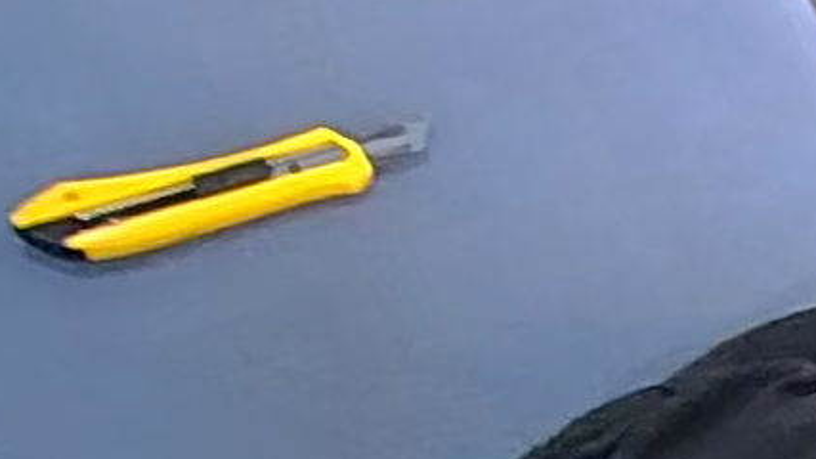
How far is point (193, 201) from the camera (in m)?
0.563
